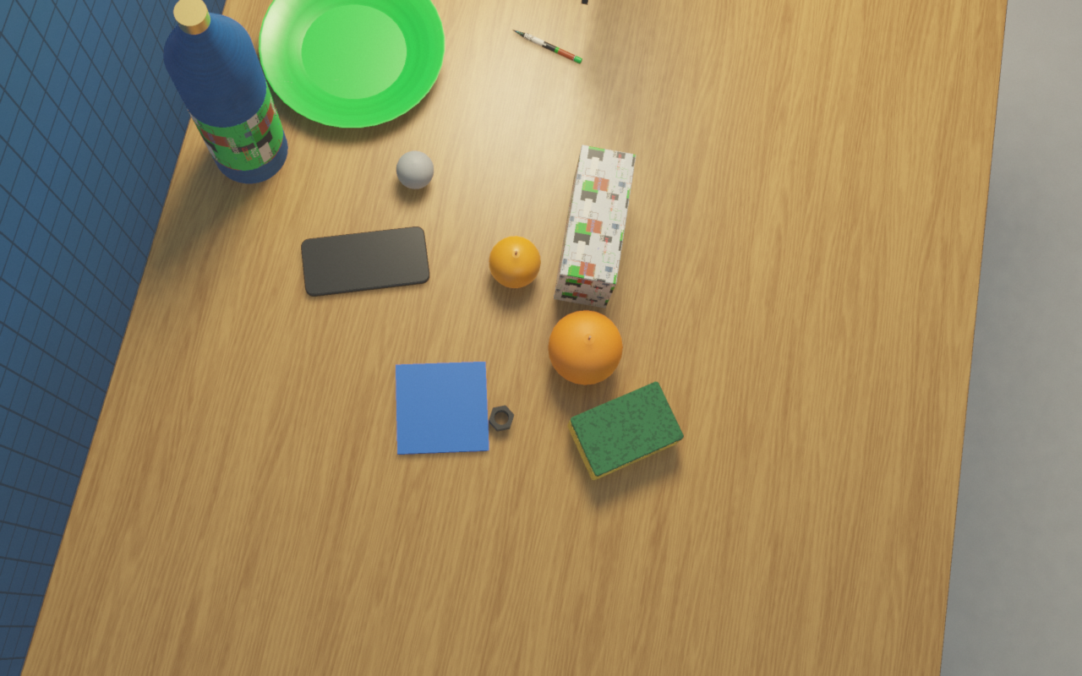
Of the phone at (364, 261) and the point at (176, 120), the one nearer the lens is the phone at (364, 261).
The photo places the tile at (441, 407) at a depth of 4.2 feet.
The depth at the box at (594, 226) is 4.1 feet.
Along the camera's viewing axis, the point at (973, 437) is 7.5 feet out.
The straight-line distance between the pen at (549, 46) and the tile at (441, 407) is 1.5 feet.
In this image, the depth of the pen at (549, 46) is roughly 4.6 feet.
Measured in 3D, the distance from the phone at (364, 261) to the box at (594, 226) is 0.9 feet.
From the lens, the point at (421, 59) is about 4.5 feet away.
